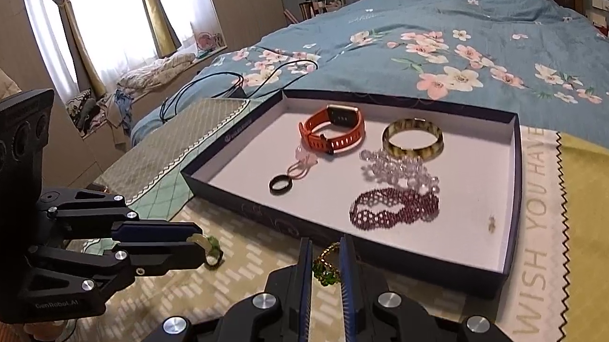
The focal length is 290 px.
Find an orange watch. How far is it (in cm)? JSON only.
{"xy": [344, 116], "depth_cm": 32.0}
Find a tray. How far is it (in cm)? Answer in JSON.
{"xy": [464, 249], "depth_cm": 18.2}
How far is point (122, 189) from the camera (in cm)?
34.0
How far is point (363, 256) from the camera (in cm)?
18.8
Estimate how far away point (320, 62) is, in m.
0.891
